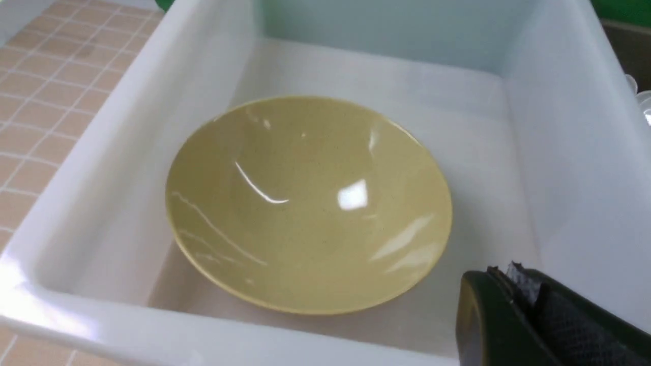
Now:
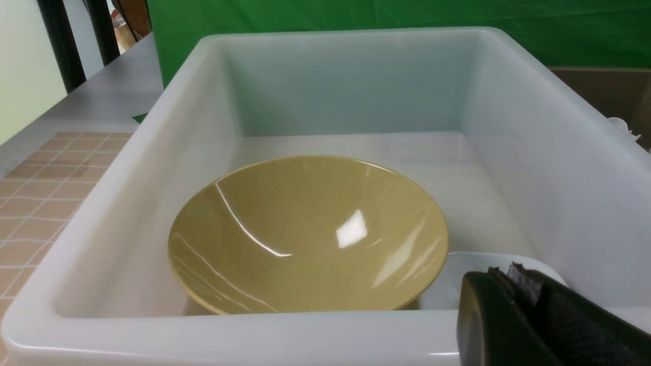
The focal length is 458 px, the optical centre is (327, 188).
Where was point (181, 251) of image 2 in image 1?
[175, 199]
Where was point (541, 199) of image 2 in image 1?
[554, 194]
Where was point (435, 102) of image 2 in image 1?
[478, 41]
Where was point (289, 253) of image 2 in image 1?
[285, 200]
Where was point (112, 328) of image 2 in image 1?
[90, 316]
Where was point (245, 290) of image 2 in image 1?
[235, 238]
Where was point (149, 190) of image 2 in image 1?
[148, 126]
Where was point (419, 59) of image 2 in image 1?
out of view
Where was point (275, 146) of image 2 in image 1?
[295, 56]
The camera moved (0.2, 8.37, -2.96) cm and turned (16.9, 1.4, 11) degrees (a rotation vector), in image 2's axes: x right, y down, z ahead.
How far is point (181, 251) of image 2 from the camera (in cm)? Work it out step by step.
Match in image 1: (175, 199)
Lens distortion: small
With the camera's turn undone = (175, 199) rotated by (-16.9, -1.4, -11) degrees = (171, 372)
Disparity in y = 372 - 251 = 121 px
Pixels from centre = 372 - 188 = 184 px
Depth = (focal length * move down - pixels from centre * move ahead) / disparity = (458 * 8.37 - 184 * (-2.96)) / 121 = (3833.46 - (-544.64)) / 121 = 4378.1 / 121 = 36.2 cm
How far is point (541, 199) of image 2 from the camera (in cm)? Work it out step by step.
Match in image 1: (554, 194)
Lens distortion: small
With the camera's turn undone = (554, 194) rotated by (-16.9, -1.4, -11) degrees = (558, 287)
Disparity in y = 287 - 199 = 88 px
Pixels from centre = 287 - 188 = 99 px
Depth = (focal length * move down - pixels from centre * move ahead) / disparity = (458 * 8.37 - 99 * (-2.96)) / 88 = (3833.46 - (-293.04)) / 88 = 4126.5 / 88 = 46.9 cm
